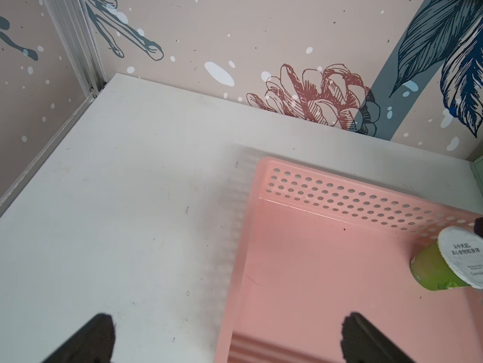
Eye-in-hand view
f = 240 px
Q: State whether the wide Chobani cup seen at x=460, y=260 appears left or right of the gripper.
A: Right
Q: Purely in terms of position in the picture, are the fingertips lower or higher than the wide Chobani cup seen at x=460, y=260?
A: Lower
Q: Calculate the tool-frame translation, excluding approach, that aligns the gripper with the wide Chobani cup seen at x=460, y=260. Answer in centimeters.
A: Right 27.4 cm; down 11.5 cm
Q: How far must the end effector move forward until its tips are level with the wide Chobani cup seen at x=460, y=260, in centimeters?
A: 15.4 cm
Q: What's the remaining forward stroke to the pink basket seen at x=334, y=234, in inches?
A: 9.0 in
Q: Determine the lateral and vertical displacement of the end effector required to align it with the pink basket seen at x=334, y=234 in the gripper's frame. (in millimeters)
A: Right 158 mm; down 136 mm
